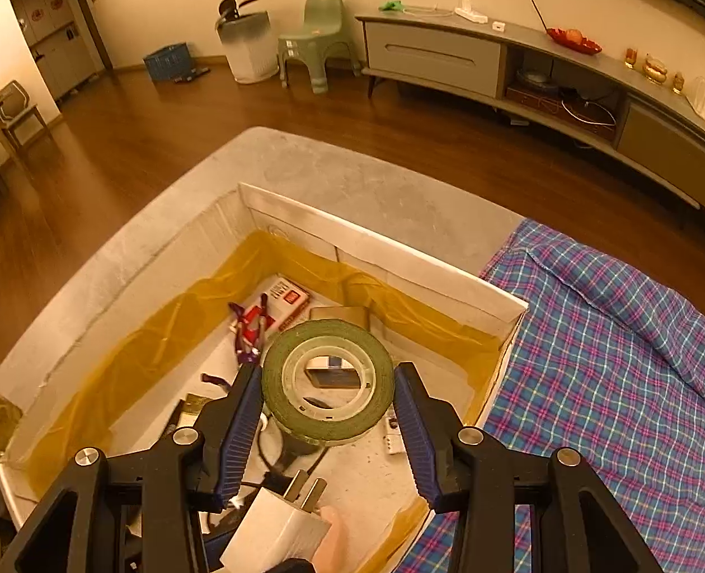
I want to know how far the point at (465, 159) is from the green tape roll located at (328, 384). 1.191m.
Relative to the point at (57, 422), how far back does the point at (174, 402) sit? 0.112m.
Which is farther away in this picture, the point at (149, 62) or the green tape roll located at (328, 384)? The point at (149, 62).
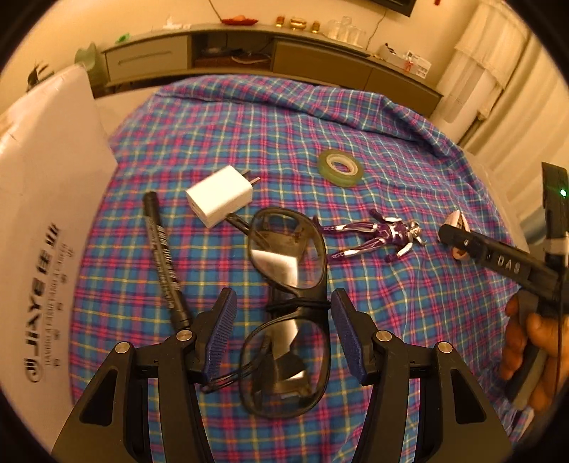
I want to know how far the white charger located at (219, 201) is from the tape roll located at (340, 167). 0.132m.
Relative to the point at (178, 349), how far back does the low cabinet located at (249, 54) sit? 0.986m.
Which is farther away in this picture, the black marker located at (165, 260) or the tape roll located at (340, 167)? The tape roll.
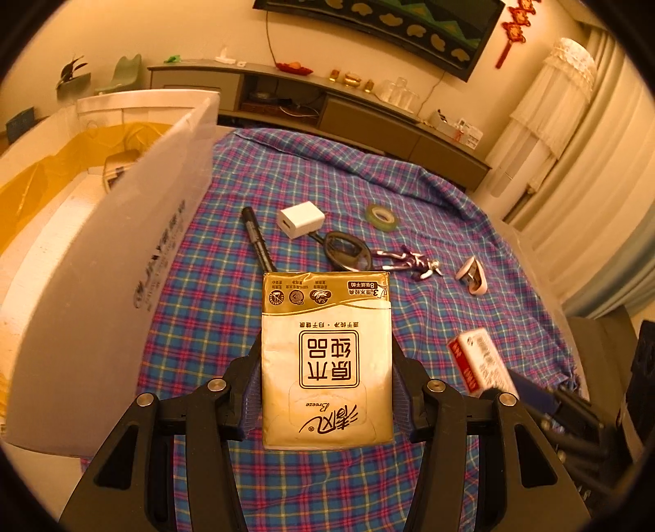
I want to know how far the plaid cloth located at (229, 327) is from the pink-white stapler located at (473, 275). 0.316m.
Relative to the yellow bag located at (327, 365), how far back does the black marker located at (256, 242) sit? 0.150m.
Which is farther away in this picture, the pink-white stapler located at (473, 275) or the white charger located at (301, 220)? The pink-white stapler.
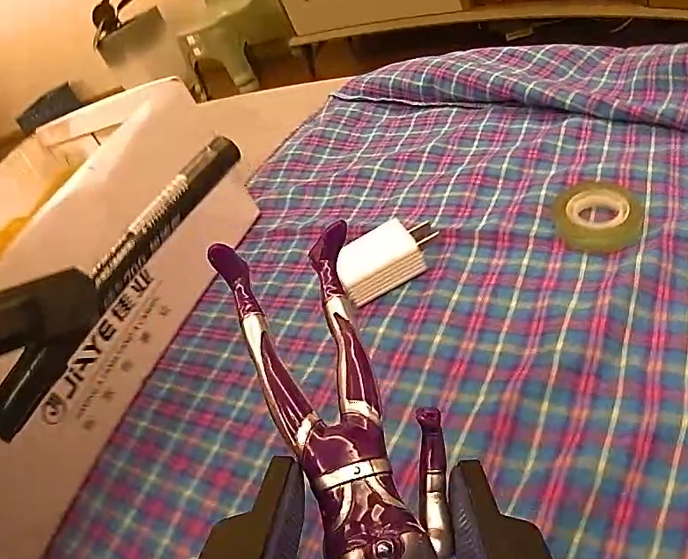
I want to know how far the point at (449, 177) is from the marker located at (146, 230). 0.214m.
Which is farther away in this picture, the marker located at (146, 230) or the point at (577, 214)? The point at (577, 214).
